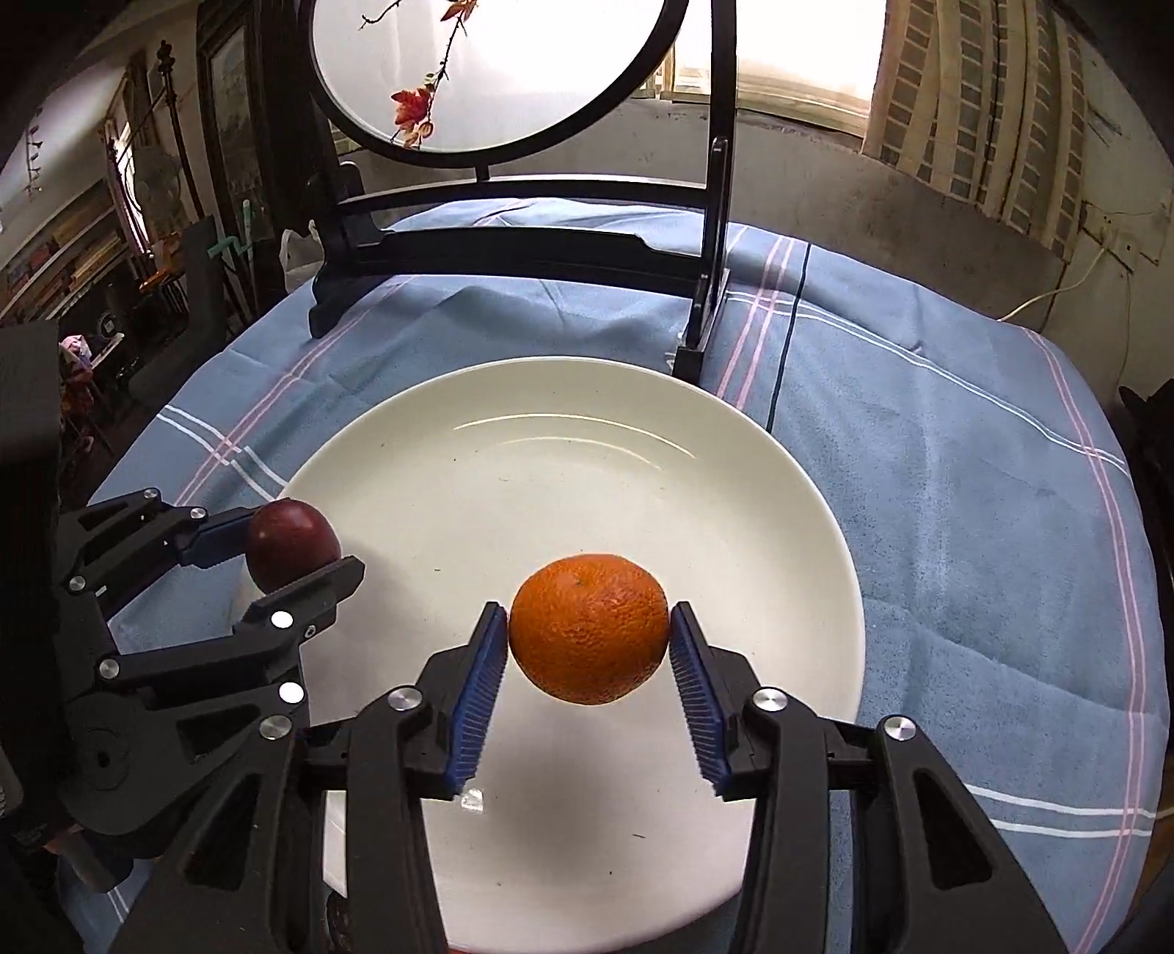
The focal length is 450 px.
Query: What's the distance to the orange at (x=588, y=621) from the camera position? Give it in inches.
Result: I'd say 4.1 in.
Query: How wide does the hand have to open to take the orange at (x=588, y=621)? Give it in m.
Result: About 0.041 m, judging by the image.
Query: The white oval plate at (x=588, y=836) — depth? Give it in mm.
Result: Approximately 122 mm.
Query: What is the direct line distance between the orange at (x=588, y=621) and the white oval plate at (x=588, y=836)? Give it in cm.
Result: Straight line: 8.6 cm.
